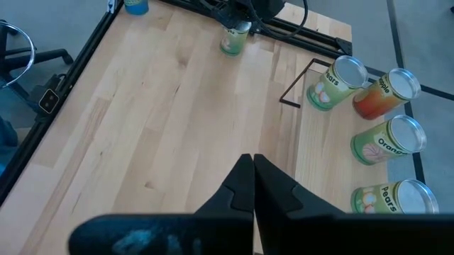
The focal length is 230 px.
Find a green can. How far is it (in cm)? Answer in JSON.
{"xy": [235, 35], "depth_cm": 61.0}
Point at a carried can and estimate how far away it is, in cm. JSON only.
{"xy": [344, 78], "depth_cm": 40.6}
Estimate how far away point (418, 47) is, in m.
2.330
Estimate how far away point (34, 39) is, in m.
1.479
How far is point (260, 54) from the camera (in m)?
0.709
